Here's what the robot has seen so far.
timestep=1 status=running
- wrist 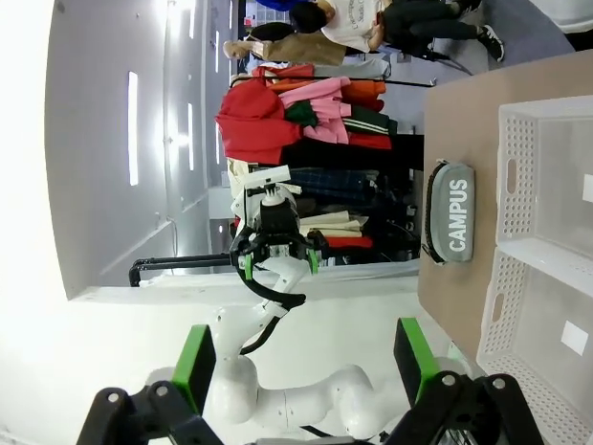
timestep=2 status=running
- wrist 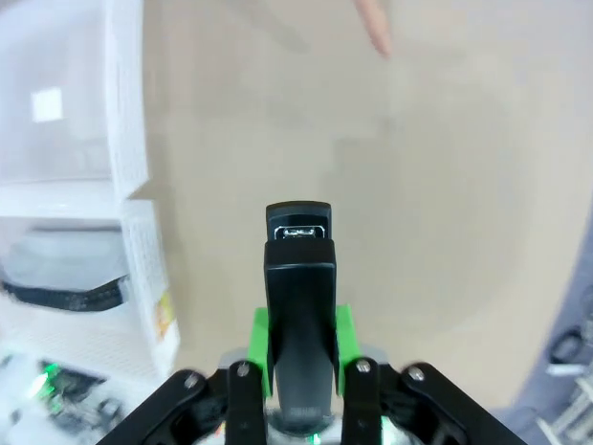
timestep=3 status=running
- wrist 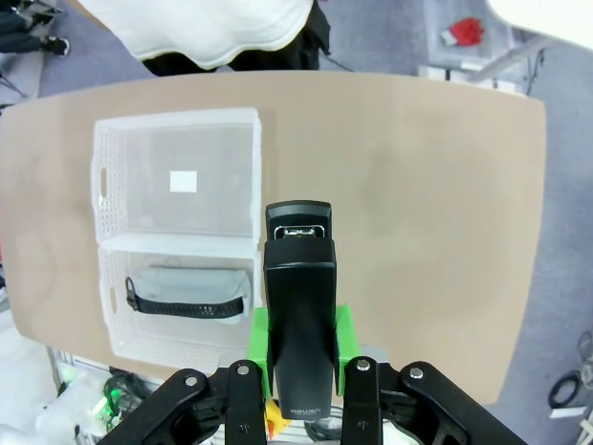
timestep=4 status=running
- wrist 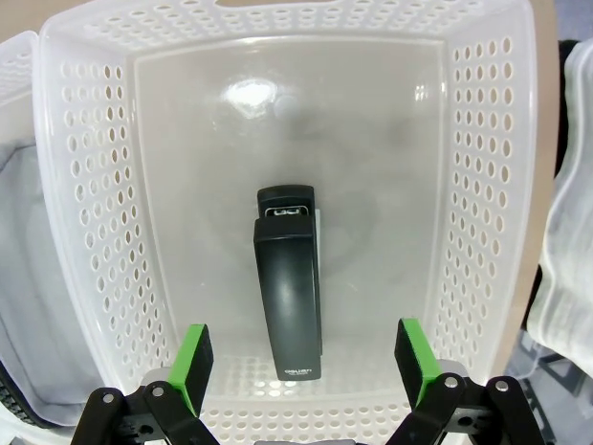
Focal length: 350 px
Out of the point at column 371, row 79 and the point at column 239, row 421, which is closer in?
The point at column 371, row 79 is closest.
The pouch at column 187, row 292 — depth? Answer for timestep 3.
The depth is 0.57 m.
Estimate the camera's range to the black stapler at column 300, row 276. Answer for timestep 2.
Somewhere near 0.12 m.
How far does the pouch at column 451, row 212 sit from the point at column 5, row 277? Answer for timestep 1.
Roughly 2.47 m in a straight line.
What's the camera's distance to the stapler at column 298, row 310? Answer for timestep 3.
I'd say 0.12 m.
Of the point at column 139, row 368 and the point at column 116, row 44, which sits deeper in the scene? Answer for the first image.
The point at column 116, row 44 is deeper.
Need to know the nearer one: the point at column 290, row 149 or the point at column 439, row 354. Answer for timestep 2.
the point at column 290, row 149
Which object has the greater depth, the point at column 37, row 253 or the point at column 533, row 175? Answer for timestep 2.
Looks like the point at column 37, row 253.
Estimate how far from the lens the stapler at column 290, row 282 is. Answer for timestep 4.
Close to 0.17 m.
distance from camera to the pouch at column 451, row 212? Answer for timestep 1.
The pouch at column 451, row 212 sits about 0.66 m away.
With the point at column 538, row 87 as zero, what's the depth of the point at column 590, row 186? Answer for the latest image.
0.04 m.
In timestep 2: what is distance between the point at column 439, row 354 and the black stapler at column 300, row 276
Just about 0.35 m.
